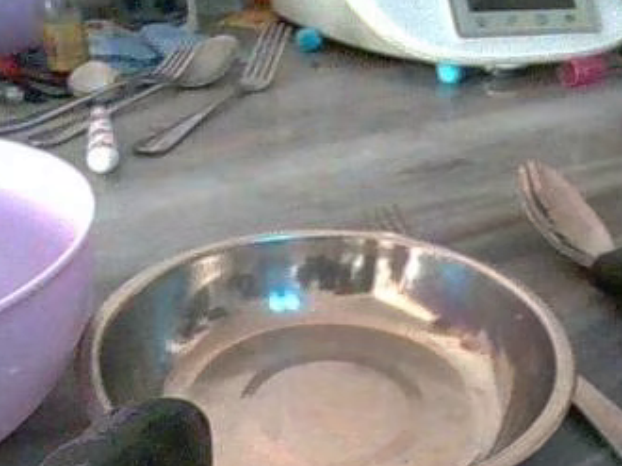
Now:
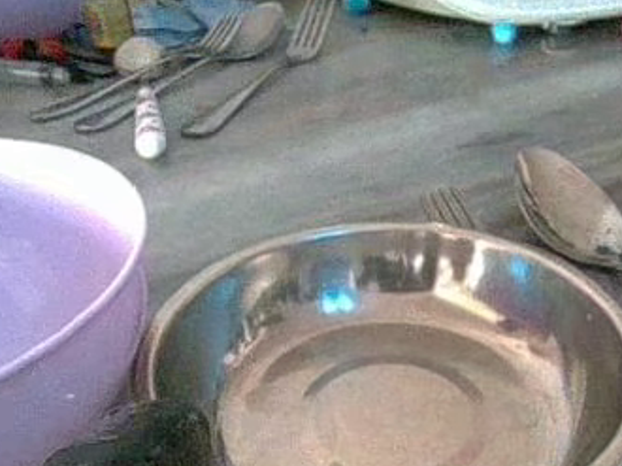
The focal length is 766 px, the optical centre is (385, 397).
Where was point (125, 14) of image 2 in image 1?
[81, 40]
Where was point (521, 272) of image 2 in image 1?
[455, 276]
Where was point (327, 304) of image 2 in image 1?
[269, 304]
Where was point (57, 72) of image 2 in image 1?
[11, 91]
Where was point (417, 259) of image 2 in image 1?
[356, 263]
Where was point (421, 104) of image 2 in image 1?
[368, 133]
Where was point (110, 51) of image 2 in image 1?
[64, 74]
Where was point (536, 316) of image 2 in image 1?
[468, 316]
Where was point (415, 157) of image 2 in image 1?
[361, 179]
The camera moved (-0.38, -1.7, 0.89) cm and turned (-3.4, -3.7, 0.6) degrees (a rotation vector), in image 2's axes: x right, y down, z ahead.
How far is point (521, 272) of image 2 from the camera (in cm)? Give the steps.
In image 1: (455, 276)
Lens distortion: small
Corrected for the turn = (455, 276) rotated by (3.4, 3.7, -0.6) degrees = (505, 227)
Shift in y = 227 - 272 = -45 px
Pixels from centre = 227 - 397 = -170 px
Depth = (focal length · move down - pixels from centre · move ahead) / shift = (766 · (-1.7) - (-170) · 0.89) / (-45) = (-1302.2 - (-151.3)) / (-45) = -1150.9 / (-45) = 25.6 cm
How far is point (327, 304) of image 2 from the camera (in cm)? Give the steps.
In image 1: (269, 304)
Lens distortion: small
Corrected for the turn = (269, 304) rotated by (3.4, 3.7, -0.6) degrees = (317, 259)
Shift in y = 259 - 304 = -45 px
Pixels from centre = 259 - 397 = -138 px
Depth = (focal length · move down - pixels from centre · move ahead) / shift = (766 · (-1.7) - (-138) · 0.89) / (-45) = (-1302.2 - (-122.82)) / (-45) = -1179.38 / (-45) = 26.2 cm
